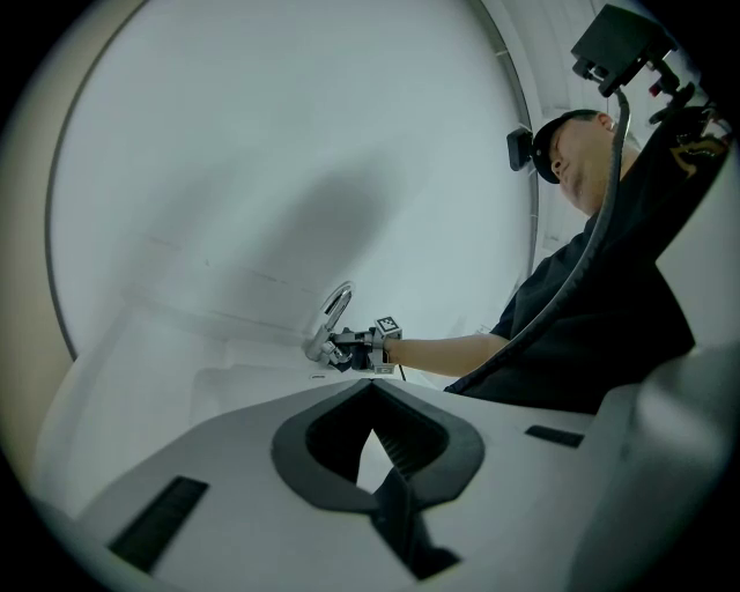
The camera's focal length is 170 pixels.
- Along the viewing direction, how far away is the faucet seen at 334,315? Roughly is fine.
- Depth: 46 cm.
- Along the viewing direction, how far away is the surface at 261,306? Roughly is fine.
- Depth: 40 cm.
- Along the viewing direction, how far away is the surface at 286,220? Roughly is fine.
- Depth: 35 cm.
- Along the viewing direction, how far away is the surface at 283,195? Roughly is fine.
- Depth: 33 cm.
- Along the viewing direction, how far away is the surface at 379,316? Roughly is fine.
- Depth: 66 cm.
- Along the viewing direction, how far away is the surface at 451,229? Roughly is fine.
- Depth: 70 cm.
